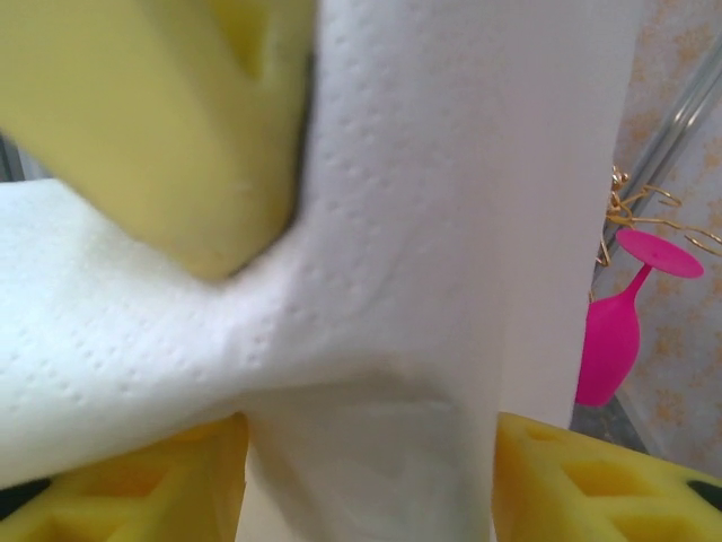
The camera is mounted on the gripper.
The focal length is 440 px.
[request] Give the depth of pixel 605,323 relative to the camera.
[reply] 16.7 inches
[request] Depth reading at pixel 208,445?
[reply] 2.9 inches
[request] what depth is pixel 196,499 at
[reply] 2.5 inches
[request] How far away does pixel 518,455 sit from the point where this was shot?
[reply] 2.8 inches
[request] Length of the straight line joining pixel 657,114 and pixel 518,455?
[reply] 31.4 inches
